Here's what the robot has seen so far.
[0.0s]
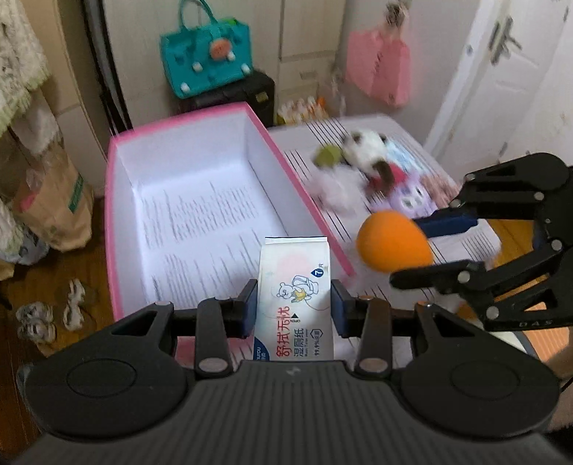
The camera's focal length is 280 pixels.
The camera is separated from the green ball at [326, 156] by 42.0 centimetres.
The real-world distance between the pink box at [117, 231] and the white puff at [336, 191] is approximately 27.8 centimetres.
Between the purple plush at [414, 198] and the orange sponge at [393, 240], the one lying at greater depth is the purple plush.
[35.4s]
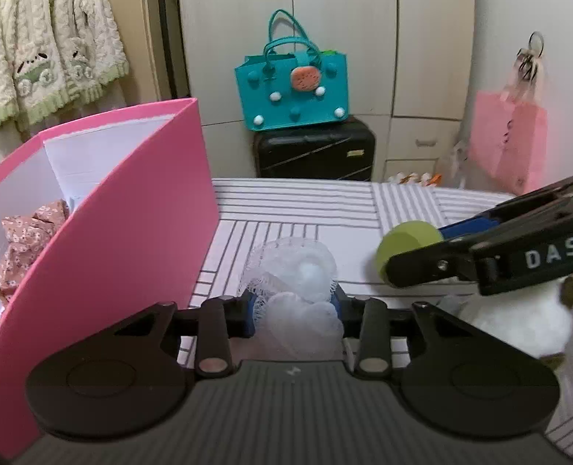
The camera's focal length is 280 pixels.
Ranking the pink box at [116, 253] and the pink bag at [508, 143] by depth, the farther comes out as the pink bag.
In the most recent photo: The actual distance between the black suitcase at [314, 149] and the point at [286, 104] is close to 14.5 centimetres.
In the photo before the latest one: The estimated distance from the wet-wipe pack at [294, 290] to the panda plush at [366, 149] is 31.6 centimetres.
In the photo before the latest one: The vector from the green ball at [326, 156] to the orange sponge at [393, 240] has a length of 29.7 centimetres.
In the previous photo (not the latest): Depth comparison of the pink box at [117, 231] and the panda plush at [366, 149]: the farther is the panda plush.
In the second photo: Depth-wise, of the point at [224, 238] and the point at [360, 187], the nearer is the point at [224, 238].
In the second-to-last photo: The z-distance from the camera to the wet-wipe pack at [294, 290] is 14.1 centimetres.
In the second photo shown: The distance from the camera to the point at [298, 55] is 58.6 centimetres.
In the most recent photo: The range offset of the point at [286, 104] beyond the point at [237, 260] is 46.2 centimetres.
